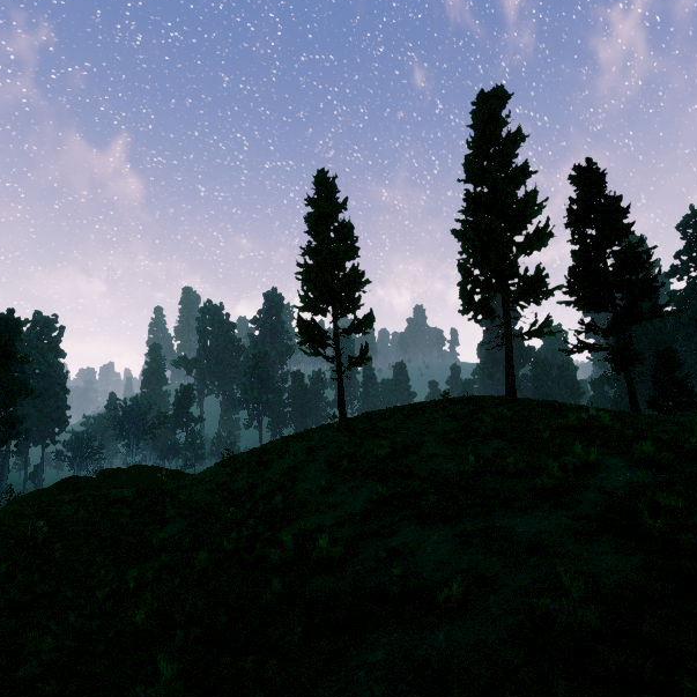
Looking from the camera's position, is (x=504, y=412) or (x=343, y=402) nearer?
(x=504, y=412)

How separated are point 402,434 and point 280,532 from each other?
20.1 feet

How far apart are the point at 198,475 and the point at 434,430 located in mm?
12600

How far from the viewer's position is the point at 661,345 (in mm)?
78038

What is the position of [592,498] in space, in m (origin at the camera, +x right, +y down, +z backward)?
(3.90, 2.40, -5.85)

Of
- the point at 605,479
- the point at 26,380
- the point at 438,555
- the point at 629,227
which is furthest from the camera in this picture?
the point at 26,380

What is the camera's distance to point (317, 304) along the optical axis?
21.7 meters

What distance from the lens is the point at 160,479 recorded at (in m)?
21.6

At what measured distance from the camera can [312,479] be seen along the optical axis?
44.0 ft

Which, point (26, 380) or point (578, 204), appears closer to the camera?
point (578, 204)

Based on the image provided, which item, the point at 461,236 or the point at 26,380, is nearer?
the point at 461,236

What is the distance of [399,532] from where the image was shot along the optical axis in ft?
22.1

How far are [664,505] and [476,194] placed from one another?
16.8 meters

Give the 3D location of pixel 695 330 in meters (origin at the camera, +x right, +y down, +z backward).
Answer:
(72.91, -3.87, -77.21)

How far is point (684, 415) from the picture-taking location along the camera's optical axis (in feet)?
74.5

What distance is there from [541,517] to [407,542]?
213 centimetres

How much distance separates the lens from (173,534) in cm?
1277

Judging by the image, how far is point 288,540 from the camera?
283 inches

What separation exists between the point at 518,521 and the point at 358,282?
17.3 m

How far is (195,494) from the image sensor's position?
16.5 m

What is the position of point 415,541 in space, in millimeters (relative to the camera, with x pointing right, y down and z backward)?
(1107, 3183, -6054)

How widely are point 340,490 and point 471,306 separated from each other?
36.3ft

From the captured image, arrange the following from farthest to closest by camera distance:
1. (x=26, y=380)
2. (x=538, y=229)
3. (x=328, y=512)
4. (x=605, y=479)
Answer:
(x=26, y=380) → (x=538, y=229) → (x=328, y=512) → (x=605, y=479)
